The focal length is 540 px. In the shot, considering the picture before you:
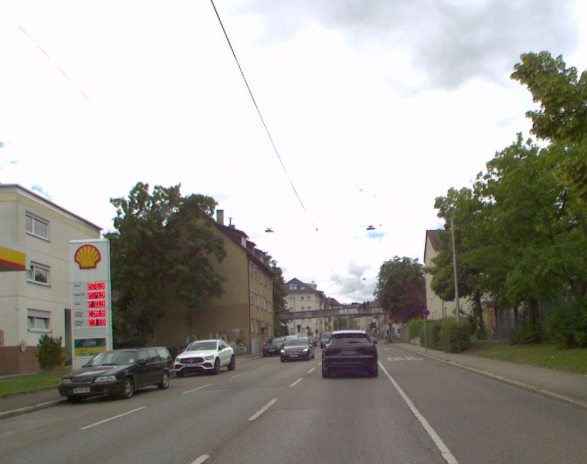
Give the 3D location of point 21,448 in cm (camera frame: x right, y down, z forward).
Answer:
(-421, 334, 844)

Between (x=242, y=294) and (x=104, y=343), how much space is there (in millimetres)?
28553

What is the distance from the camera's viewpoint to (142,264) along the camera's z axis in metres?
49.6

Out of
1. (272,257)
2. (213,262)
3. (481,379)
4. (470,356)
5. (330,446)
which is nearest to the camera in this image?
(330,446)

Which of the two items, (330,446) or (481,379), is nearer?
(330,446)

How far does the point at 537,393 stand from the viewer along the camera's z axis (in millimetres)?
11689

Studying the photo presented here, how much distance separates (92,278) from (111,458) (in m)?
19.4

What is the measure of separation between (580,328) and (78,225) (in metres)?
31.5

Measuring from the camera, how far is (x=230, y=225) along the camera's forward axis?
214 ft

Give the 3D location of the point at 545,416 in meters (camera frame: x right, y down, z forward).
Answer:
(4.39, 3.12, 8.60)

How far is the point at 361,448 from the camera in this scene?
6826 mm

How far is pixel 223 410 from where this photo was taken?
11.3 meters

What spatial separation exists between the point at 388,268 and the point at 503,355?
52.1 meters

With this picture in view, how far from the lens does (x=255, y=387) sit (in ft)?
52.4

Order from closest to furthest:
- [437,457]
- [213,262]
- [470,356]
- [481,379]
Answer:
[437,457]
[481,379]
[470,356]
[213,262]

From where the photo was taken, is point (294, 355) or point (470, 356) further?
point (294, 355)

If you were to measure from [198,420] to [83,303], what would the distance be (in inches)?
669

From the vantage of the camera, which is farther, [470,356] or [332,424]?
[470,356]

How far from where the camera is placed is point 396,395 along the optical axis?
12.4m

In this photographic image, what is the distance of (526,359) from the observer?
1944 cm

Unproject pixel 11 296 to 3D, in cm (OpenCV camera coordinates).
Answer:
(-1479, 358, 3023)

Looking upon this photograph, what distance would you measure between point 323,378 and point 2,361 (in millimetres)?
20072

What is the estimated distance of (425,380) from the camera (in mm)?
15913
